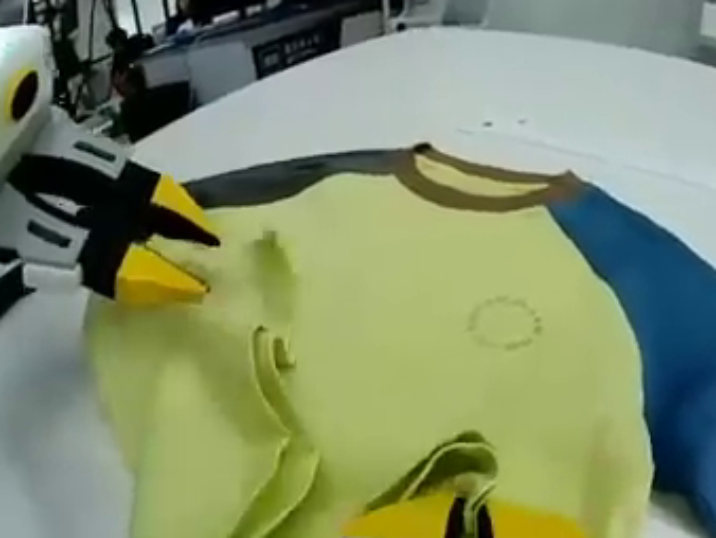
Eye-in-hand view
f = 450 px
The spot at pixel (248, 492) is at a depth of 15 centimeters.
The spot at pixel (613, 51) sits 67 centimeters from the camera.
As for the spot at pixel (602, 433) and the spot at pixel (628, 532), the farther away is the spot at pixel (602, 433).
